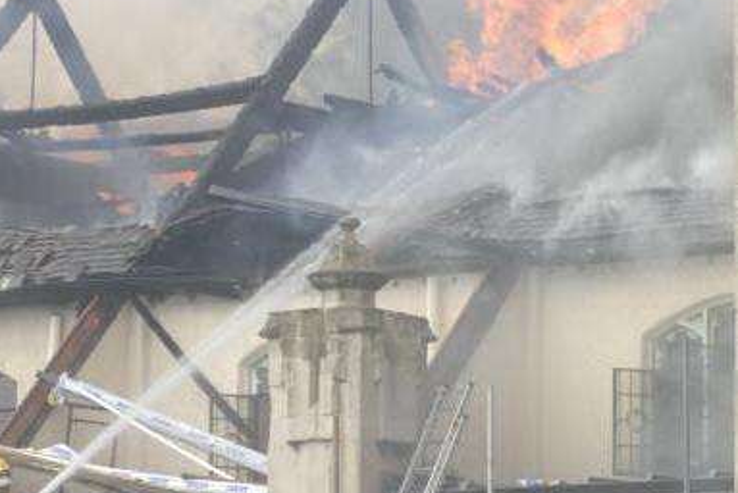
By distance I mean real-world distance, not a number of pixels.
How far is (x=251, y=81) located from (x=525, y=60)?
188 inches

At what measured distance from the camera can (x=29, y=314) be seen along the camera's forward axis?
2673 inches

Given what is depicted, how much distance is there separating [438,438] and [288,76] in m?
12.7

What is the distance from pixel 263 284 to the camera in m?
65.8

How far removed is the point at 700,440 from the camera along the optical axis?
60656 mm

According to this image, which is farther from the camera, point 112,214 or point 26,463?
point 112,214

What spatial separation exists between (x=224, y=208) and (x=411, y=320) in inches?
351

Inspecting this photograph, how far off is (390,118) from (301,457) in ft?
47.3

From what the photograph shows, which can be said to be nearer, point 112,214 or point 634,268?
point 634,268

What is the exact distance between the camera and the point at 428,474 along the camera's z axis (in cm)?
5714

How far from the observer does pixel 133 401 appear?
6628cm

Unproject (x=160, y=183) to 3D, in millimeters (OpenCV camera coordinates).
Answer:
(-2971, -894, 75949)

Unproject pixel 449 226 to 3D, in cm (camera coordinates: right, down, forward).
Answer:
(96, -24, 6300)

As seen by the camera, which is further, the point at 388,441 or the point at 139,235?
the point at 139,235

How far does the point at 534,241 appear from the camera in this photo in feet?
203

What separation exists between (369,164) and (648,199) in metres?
8.74

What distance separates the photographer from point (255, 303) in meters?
65.1

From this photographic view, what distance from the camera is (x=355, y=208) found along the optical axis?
65.4 meters

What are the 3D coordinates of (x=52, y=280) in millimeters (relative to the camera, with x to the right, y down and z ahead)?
(-3973, 424, 66901)

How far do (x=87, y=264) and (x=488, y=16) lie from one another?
851cm

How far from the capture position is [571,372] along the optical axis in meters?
61.9
